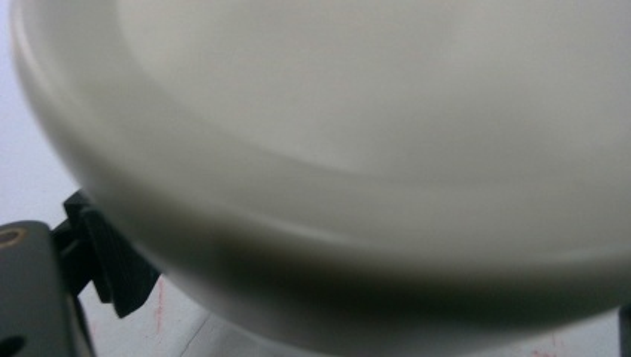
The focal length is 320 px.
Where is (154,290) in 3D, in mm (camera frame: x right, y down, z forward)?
(-62, 43, 124)

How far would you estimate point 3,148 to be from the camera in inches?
6.09

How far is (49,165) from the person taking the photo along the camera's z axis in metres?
0.151

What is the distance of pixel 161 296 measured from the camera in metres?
0.123

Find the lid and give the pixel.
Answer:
[335, 149]

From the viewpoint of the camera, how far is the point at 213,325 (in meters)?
0.115

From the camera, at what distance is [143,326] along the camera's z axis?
0.384ft

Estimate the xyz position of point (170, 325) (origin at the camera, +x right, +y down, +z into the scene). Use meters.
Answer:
(-0.053, 0.054, 0.118)

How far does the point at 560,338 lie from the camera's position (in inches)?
3.80

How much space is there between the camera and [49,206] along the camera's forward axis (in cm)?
14.0

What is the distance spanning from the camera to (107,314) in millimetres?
119
